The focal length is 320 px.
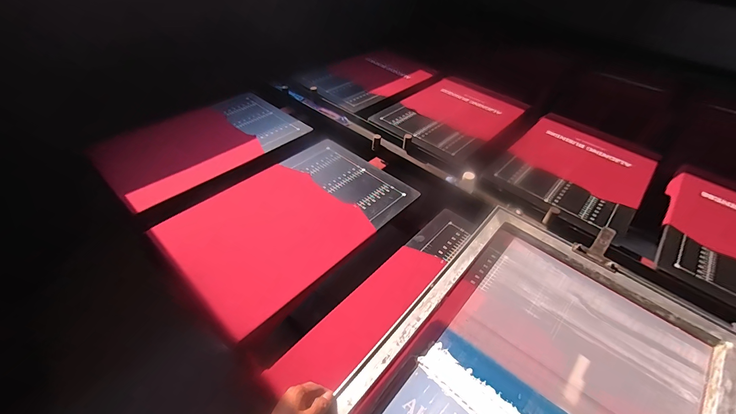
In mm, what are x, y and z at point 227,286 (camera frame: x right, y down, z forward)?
(-310, 176, 710)

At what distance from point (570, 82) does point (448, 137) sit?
924mm

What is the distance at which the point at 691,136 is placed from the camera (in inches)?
55.25

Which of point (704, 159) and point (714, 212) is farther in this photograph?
point (704, 159)

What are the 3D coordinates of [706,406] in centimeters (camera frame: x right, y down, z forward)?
(51.2, 30.2, 48.8)

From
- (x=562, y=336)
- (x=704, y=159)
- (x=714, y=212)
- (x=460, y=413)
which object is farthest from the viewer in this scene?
(x=704, y=159)

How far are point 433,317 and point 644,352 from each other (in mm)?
366

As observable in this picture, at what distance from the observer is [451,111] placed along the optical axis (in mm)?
1272

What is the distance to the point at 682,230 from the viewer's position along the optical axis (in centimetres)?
88.2

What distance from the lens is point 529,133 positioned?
45.84 inches

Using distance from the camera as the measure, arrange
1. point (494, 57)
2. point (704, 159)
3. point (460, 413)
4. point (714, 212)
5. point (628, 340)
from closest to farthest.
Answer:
point (460, 413) → point (628, 340) → point (714, 212) → point (704, 159) → point (494, 57)

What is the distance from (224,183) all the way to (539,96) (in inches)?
62.43

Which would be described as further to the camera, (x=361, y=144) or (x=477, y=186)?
(x=361, y=144)

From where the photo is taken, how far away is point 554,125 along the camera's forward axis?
120.4cm

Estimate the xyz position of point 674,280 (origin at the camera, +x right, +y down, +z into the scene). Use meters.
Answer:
(0.708, 0.170, 0.746)

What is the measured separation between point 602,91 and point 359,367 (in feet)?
5.636

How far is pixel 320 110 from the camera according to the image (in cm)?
121.4

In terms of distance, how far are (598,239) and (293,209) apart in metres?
0.702

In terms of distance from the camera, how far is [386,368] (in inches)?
21.25

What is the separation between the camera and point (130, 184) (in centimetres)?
110.6

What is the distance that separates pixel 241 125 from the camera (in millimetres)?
1119

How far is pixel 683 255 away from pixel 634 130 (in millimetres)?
1048

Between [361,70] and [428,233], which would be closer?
[428,233]
